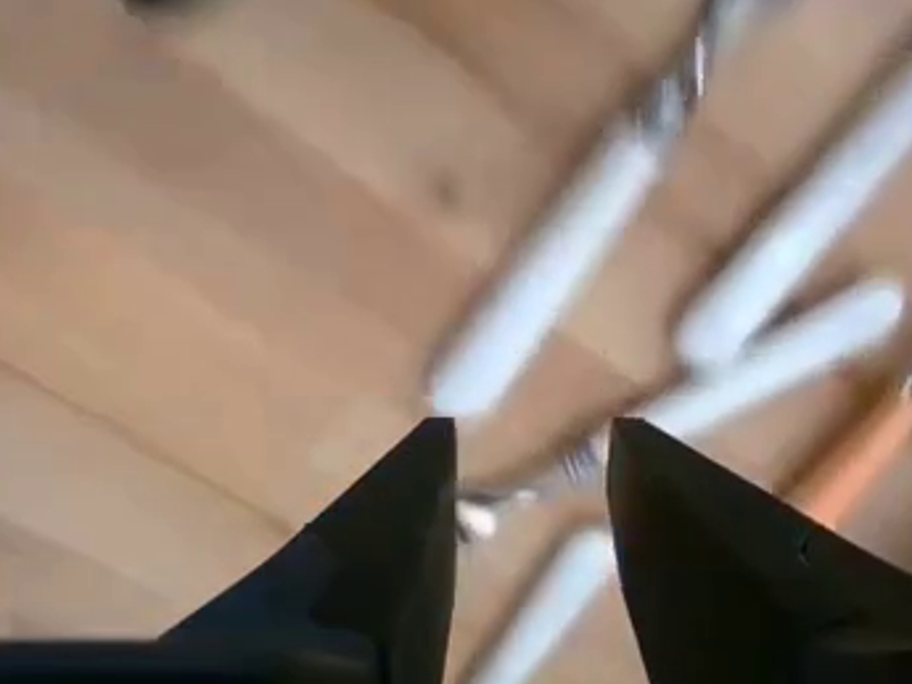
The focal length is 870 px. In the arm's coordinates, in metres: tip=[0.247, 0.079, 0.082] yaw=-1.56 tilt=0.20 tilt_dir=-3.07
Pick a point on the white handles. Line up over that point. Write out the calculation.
White handles: pixel (561, 265)
Where the gripper would land: (514, 172)
Gap right in the image ≈ 0.011 m
Gap up in the image ≈ -0.021 m
Image right, in the arm's axes = (cos(yaw), sin(yaw)) = (cos(-1.56), sin(-1.56)) = (0.011, -1.000)
Image up, in the arm's axes = (-sin(yaw), cos(yaw)) = (1.000, 0.011)
Move = gap right × image right + gap up × image up = 0.011 × (0.011, -1.000) + (-0.021) × (1.000, 0.011) = (-0.021, -0.011) m
Target = tip + move = (0.247, 0.079) + (-0.021, -0.011) = (0.226, 0.068) m
Length of the move = √((-0.021)² + (-0.011)²) = 0.024 m
Lined up already (within 0.02 m)? 0.024 ≥ 0.02, so no
